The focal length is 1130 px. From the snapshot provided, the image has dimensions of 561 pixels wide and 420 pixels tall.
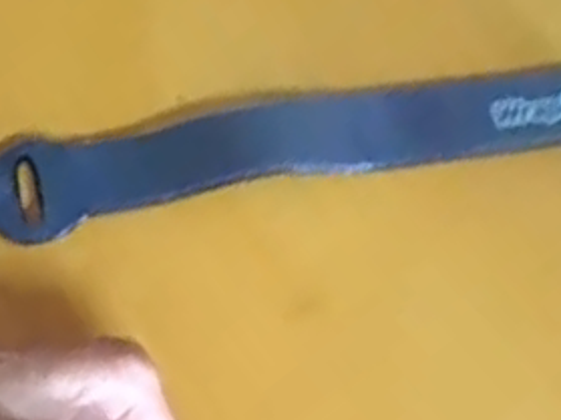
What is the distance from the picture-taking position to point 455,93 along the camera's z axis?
0.304 meters

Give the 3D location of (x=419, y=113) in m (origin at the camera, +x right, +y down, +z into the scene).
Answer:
(0.036, -0.025, 0.302)

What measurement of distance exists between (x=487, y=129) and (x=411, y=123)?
0.020m

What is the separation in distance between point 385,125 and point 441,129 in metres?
0.015

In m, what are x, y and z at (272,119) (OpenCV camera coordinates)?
(-0.002, -0.023, 0.294)

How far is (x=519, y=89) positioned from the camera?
0.307 meters

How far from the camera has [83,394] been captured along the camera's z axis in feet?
0.779

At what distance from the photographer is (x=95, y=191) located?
28.6 cm

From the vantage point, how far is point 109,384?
0.240m

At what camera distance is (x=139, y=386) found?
0.806ft

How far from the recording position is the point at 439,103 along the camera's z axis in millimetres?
303

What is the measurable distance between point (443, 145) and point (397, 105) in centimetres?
1.6

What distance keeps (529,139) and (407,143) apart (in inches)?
1.27

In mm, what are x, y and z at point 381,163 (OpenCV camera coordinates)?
(26, -12, 298)

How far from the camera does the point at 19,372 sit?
23.3 centimetres

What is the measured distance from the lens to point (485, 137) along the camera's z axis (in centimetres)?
30.2
